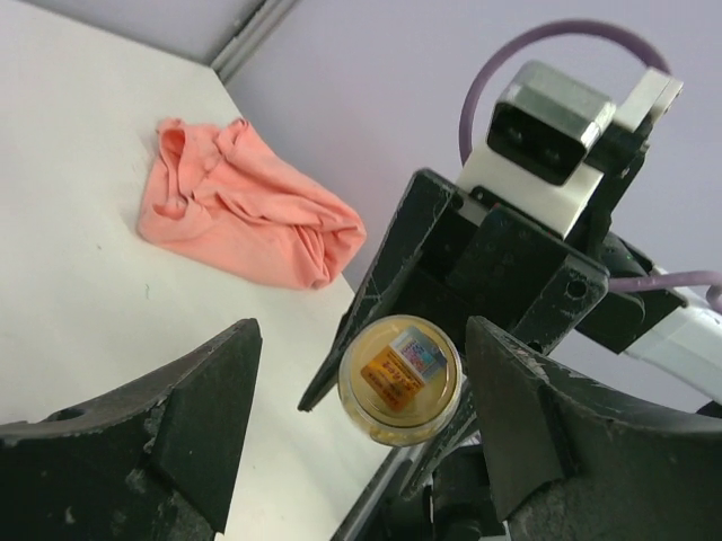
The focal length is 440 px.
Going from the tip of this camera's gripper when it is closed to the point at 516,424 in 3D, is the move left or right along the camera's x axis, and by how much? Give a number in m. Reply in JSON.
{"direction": "right", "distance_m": 0.034}

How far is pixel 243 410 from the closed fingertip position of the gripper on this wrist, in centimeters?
4.7

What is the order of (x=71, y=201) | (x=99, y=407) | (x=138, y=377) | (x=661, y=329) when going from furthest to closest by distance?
(x=71, y=201) → (x=138, y=377) → (x=661, y=329) → (x=99, y=407)

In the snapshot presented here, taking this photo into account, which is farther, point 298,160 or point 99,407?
point 298,160

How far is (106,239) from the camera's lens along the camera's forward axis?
1.400 ft

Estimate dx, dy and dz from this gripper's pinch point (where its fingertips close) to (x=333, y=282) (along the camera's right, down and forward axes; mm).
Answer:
(-54, 1, 565)

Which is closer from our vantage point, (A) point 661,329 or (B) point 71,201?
(A) point 661,329

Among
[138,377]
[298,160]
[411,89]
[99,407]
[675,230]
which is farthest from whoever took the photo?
[298,160]

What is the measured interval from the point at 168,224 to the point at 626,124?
42.3 centimetres

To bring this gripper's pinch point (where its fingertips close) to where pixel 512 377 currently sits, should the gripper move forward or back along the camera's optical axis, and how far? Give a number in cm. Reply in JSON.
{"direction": "back", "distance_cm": 5.2}

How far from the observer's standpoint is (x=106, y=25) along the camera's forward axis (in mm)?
645

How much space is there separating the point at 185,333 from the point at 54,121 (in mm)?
264

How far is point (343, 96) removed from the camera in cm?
76.7

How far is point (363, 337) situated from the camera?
15.4 centimetres

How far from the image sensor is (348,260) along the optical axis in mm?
678

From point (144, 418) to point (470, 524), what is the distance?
43.0 centimetres

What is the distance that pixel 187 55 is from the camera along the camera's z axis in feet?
2.595

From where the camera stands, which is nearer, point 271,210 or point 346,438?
point 346,438

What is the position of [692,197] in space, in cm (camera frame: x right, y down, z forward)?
(43.9, -9.8, 59.0)

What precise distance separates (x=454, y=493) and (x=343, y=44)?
2.293 feet

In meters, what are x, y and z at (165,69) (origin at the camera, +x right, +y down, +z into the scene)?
(-0.313, -0.309, 0.672)

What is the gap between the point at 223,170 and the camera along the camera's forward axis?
59.0 centimetres

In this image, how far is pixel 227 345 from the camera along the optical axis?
11.4 centimetres

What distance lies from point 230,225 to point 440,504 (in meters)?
0.396

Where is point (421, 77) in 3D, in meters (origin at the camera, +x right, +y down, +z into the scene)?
(0.086, -0.312, 0.709)

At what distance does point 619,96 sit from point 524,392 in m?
0.658

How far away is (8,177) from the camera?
38.4 centimetres
